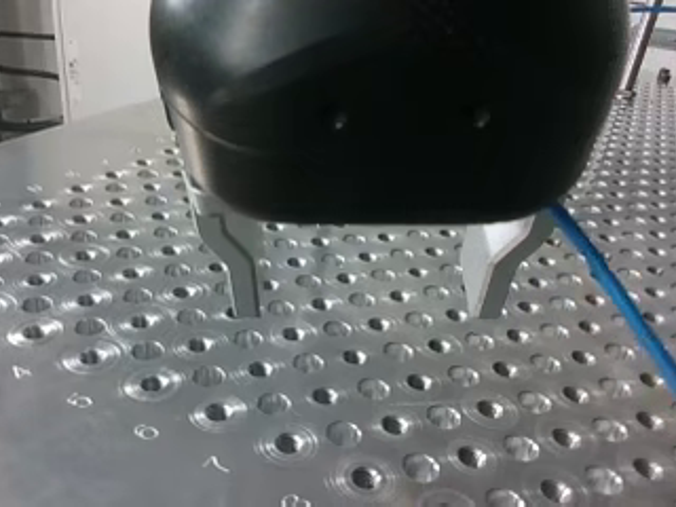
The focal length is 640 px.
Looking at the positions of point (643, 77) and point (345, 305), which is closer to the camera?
point (345, 305)

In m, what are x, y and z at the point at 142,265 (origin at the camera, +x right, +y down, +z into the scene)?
(-0.066, 0.004, 0.216)

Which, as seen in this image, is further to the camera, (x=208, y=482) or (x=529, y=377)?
(x=529, y=377)

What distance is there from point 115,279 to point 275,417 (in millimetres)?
80

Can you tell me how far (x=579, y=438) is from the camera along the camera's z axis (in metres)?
0.17

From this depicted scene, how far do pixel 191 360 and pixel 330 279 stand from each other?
0.211 feet

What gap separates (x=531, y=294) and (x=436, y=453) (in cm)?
9.3

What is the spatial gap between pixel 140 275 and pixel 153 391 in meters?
0.06

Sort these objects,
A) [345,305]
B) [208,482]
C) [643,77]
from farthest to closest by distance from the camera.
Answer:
[643,77]
[345,305]
[208,482]

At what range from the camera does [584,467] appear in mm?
158

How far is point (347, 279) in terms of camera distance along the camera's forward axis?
0.743 ft

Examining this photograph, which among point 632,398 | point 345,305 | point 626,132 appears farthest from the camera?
point 626,132

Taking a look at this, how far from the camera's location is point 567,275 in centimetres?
24.8

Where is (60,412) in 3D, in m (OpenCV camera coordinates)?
(-0.066, 0.038, 0.151)

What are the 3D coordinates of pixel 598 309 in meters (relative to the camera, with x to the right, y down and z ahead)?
(0.091, 0.020, 0.227)

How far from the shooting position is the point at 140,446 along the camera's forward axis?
0.14 metres

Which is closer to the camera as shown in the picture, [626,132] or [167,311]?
[167,311]

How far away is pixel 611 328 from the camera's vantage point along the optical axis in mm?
217

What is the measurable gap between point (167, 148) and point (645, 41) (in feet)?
1.31

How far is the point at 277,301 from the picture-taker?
206 millimetres

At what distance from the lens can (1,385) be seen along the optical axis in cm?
15.7

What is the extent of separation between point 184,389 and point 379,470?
0.05m

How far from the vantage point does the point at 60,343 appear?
174 millimetres
